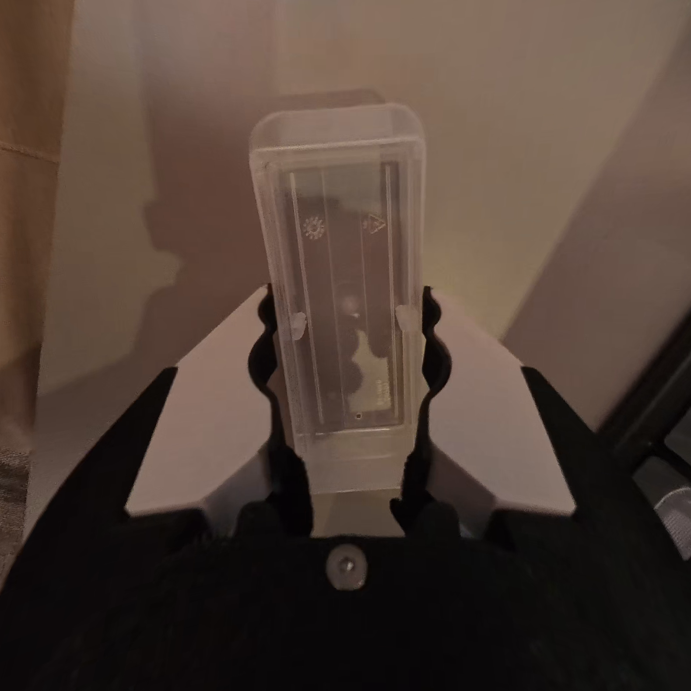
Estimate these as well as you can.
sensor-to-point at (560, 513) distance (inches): 2.4
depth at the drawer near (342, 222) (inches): 5.3
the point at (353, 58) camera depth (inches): 5.1
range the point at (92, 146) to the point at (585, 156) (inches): 8.1
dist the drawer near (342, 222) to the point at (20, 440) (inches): 11.0
